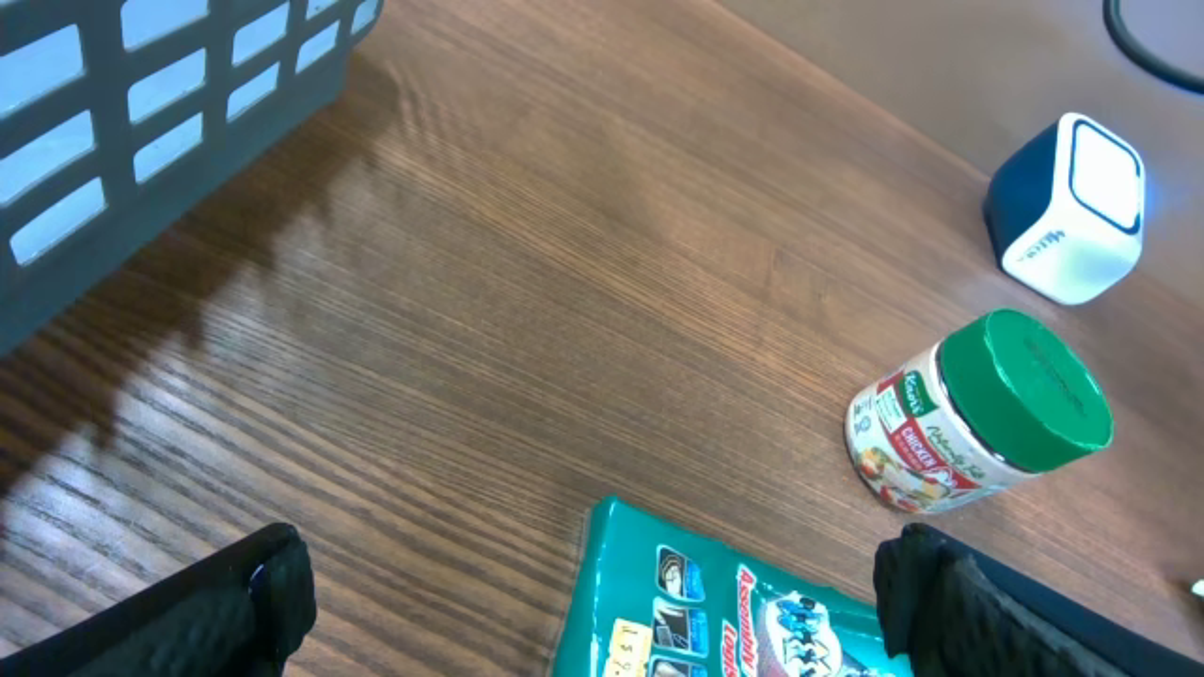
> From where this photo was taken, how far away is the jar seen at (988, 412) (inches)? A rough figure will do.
Somewhere near 9 in.
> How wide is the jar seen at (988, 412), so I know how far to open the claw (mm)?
Probably around 63 mm.
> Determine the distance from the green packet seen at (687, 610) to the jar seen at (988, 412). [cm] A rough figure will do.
roughly 14 cm
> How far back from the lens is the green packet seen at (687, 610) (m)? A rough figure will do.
Roughly 0.19 m.
